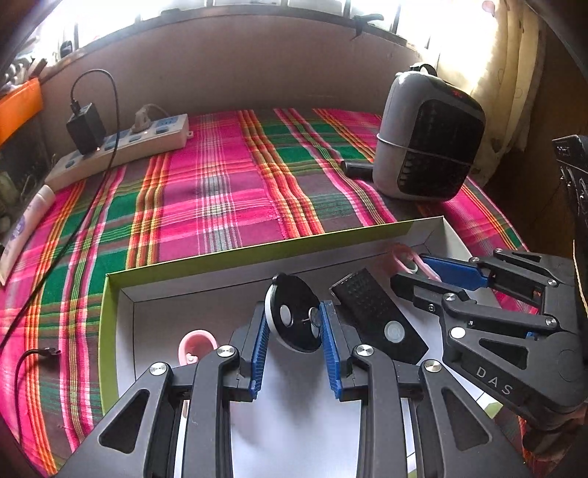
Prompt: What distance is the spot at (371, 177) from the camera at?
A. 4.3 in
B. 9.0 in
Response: B.

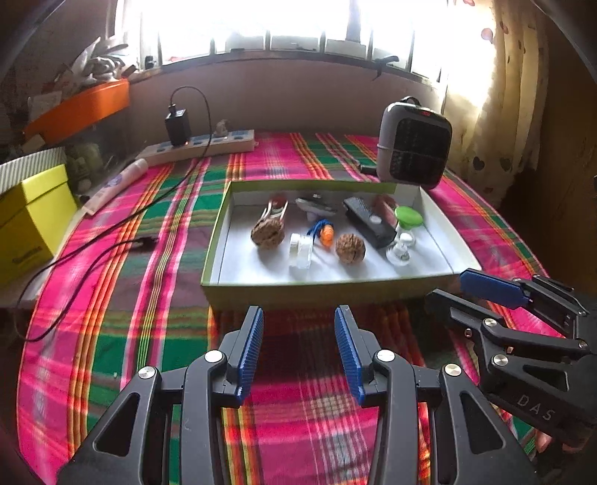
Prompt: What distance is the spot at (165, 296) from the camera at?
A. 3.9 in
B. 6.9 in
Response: B.

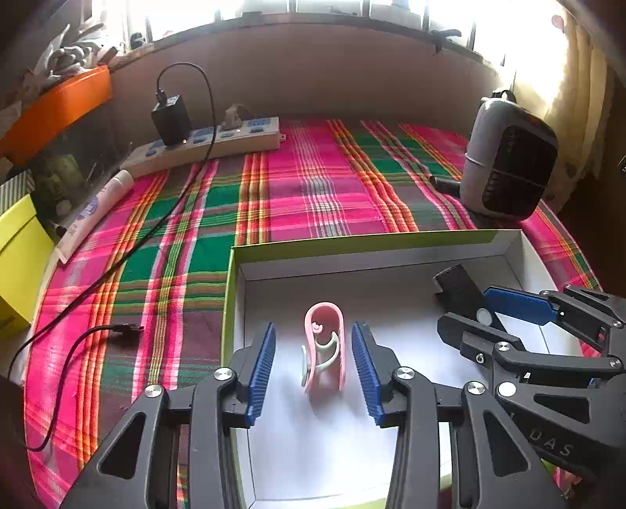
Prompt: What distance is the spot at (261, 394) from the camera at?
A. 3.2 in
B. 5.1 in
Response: A.

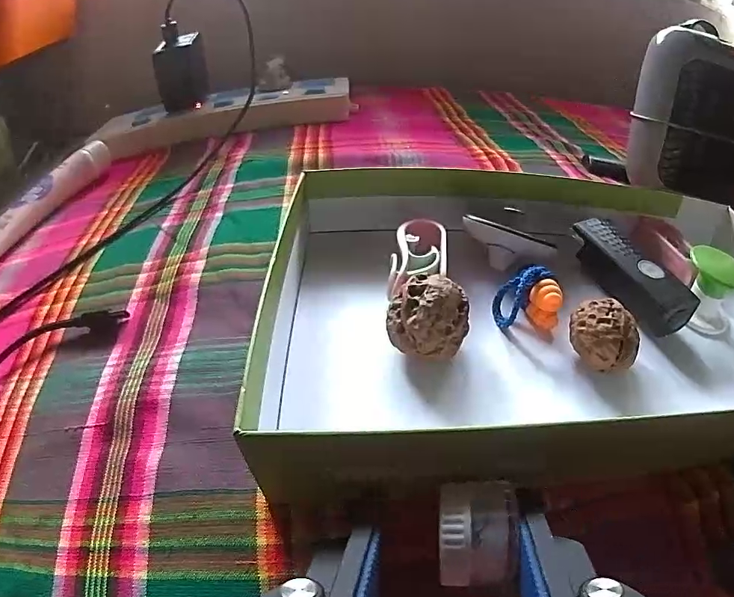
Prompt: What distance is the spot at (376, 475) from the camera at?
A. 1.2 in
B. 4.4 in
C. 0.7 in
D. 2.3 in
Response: B.

